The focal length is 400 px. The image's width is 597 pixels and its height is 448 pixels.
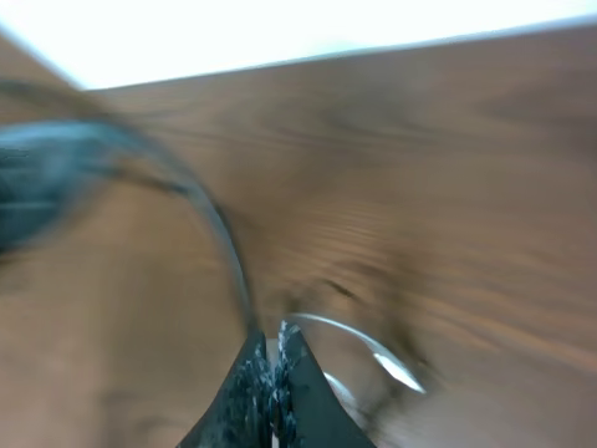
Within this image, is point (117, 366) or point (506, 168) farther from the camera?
point (117, 366)

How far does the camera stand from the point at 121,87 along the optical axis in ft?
2.906

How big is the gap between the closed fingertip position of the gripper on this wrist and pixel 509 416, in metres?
0.328

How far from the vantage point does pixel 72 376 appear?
599 millimetres

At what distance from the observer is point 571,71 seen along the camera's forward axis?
428 mm

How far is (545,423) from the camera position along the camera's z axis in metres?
0.329

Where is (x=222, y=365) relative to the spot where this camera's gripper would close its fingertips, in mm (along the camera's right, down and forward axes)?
(-85, 137, 388)

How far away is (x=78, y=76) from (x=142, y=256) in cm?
56.0

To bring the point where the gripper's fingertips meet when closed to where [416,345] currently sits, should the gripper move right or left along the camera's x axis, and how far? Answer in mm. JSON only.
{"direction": "right", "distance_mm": 119}

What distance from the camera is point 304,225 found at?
0.506 metres

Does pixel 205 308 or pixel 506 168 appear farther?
pixel 205 308

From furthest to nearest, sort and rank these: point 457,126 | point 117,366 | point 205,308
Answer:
1. point 117,366
2. point 205,308
3. point 457,126

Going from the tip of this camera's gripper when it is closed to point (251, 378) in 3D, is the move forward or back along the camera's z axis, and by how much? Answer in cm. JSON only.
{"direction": "back", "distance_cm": 1.9}

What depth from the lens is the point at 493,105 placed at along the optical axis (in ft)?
1.485

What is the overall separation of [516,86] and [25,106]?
36.52 inches

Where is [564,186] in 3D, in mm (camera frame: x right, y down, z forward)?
(242, -35, 390)

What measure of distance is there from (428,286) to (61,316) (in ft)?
2.000

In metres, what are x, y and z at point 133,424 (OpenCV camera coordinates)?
(-0.216, 0.264, 0.511)

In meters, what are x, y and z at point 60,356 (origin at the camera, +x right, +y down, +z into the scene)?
(-0.393, 0.219, 0.632)

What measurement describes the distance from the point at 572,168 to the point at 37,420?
78.2cm

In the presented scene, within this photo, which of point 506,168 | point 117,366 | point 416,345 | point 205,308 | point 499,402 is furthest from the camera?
point 117,366

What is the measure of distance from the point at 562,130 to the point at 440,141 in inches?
4.36

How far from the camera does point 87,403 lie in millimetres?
563

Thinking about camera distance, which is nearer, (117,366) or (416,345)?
(416,345)

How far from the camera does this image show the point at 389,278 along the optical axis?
43.1cm

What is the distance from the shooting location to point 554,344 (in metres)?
0.346

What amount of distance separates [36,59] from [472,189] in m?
0.920
